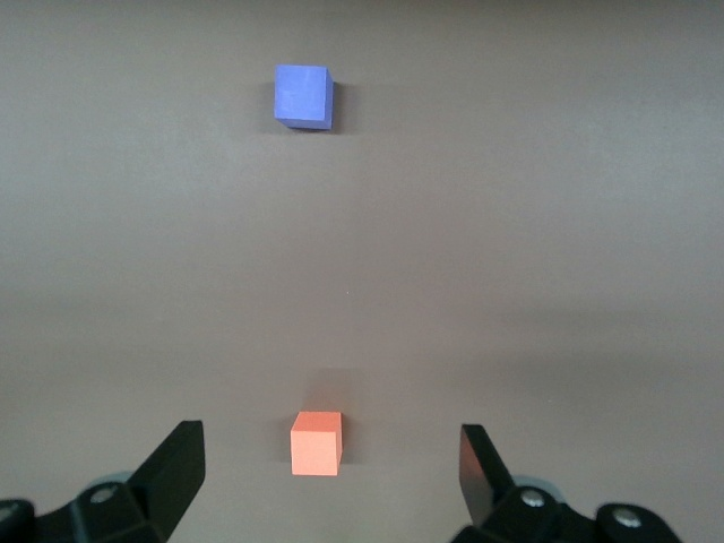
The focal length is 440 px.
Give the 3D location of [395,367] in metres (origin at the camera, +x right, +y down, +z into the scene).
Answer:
(0.043, 0.132, 0.616)

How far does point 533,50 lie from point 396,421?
0.527 meters

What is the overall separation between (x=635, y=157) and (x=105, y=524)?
648 mm

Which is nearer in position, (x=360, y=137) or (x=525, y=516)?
(x=525, y=516)

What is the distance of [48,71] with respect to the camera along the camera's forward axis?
1.902 feet

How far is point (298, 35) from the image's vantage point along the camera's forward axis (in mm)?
557

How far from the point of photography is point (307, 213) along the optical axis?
0.591m

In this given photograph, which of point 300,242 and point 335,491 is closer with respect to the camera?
point 300,242

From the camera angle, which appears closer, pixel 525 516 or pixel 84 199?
pixel 525 516

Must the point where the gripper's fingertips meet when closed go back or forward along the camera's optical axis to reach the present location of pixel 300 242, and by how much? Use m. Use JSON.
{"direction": "forward", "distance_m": 0.433}

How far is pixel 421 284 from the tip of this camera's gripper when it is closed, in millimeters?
444

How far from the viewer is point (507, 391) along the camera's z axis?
2.011 ft

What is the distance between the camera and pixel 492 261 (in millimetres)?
588

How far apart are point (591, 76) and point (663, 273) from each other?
27.4cm

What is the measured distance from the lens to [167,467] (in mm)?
122

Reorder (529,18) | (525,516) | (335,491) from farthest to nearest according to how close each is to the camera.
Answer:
(335,491) → (529,18) → (525,516)

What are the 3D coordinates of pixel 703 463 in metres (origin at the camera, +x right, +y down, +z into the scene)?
(0.478, 0.268, 0.613)

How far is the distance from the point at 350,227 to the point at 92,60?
40.8cm

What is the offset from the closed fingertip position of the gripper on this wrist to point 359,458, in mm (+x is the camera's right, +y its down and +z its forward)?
(2, 212, 476)

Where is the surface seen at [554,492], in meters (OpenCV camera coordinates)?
(0.276, 0.319, 0.631)

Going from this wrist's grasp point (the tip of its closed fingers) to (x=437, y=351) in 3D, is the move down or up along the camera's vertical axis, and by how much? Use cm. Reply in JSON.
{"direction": "down", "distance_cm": 4.9}

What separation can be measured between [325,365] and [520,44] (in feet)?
1.624

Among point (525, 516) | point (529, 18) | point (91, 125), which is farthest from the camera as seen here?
point (91, 125)

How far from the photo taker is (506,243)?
58.3 cm

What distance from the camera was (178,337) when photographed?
62.6cm

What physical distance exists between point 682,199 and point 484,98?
0.948ft

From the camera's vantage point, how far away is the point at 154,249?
23.96 inches
